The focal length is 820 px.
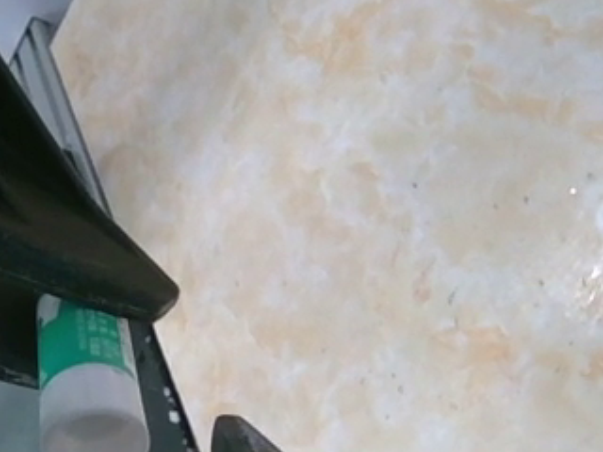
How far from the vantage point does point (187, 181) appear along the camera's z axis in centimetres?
54.4

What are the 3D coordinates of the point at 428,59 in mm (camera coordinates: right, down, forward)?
(56, -77, 417)

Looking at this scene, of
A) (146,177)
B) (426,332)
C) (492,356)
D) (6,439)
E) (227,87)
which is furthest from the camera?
(6,439)

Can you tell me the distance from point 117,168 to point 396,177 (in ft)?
0.911

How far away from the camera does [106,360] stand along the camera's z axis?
14.7 cm

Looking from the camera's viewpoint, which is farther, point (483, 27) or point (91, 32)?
point (91, 32)

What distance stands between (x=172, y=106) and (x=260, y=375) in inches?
8.81

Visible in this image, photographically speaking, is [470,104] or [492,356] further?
[470,104]

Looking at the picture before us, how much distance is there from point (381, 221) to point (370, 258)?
0.061 feet

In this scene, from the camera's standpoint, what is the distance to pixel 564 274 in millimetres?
337

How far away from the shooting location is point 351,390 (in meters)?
0.397

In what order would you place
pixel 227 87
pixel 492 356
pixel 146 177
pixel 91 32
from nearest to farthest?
pixel 492 356, pixel 227 87, pixel 146 177, pixel 91 32

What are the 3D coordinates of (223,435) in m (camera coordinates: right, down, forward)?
(-0.013, 0.035, 0.134)

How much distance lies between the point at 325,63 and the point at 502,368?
204mm

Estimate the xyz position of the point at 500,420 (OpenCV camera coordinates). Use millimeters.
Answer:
(76, 77, 339)

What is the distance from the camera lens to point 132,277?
16.2cm

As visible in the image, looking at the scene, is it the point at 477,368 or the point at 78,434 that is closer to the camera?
the point at 78,434

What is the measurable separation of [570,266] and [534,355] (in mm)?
36

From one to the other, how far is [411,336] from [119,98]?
14.02 inches

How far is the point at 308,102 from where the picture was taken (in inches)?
18.62

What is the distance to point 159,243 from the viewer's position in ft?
1.811

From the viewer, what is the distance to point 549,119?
1.187 ft

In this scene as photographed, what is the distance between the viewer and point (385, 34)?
44.2cm
